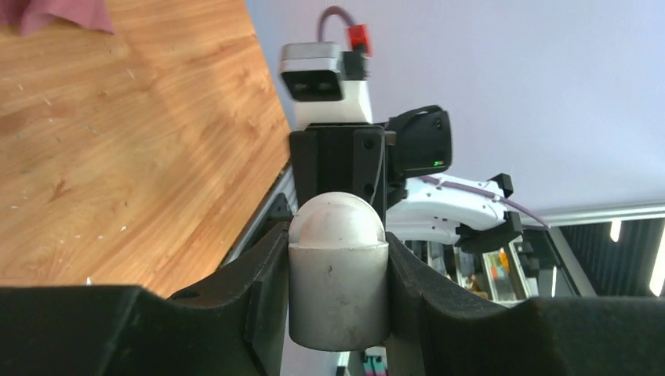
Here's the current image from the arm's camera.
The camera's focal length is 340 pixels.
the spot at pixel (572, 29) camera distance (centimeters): 62.9
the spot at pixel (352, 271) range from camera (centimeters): 10.4
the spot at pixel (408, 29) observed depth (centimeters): 67.9
